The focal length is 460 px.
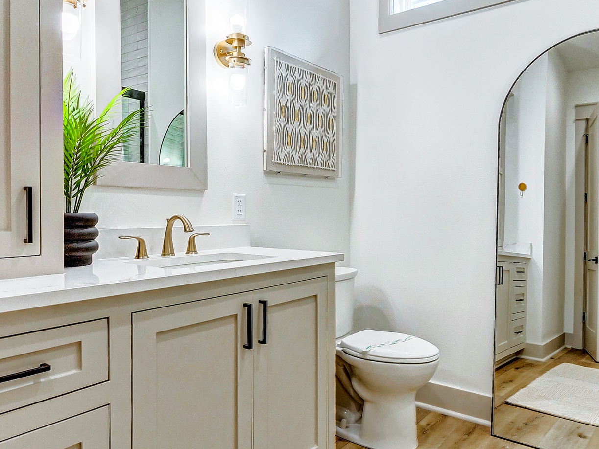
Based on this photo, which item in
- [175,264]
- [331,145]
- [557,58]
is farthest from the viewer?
[331,145]

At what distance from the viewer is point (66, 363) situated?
0.98 meters

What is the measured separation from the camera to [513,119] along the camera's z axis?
2129 mm

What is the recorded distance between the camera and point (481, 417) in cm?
224

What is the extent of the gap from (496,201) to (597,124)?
0.55 meters

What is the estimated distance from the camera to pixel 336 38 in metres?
2.67

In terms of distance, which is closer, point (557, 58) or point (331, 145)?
point (557, 58)

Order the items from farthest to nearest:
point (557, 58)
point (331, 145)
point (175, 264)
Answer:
point (331, 145), point (557, 58), point (175, 264)

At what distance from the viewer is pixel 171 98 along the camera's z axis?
179 centimetres

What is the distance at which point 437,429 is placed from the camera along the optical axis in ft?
7.19

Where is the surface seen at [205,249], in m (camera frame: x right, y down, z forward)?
(-0.37, 0.10, 1.88)

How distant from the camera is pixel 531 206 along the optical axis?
81.9 inches

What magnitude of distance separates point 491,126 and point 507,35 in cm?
44

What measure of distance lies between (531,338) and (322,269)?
1.15 meters

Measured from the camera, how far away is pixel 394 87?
258 centimetres

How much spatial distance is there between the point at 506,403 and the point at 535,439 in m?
0.18

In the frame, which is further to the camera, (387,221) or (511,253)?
(387,221)

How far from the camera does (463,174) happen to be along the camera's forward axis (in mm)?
2319

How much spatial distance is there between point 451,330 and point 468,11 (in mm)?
1660

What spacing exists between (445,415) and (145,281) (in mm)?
1884

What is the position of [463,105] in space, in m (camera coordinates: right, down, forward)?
(0.85, -0.62, 2.31)

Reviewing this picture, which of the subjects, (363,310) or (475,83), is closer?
(475,83)

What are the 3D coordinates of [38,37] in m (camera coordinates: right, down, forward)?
(-0.60, -0.43, 1.10)
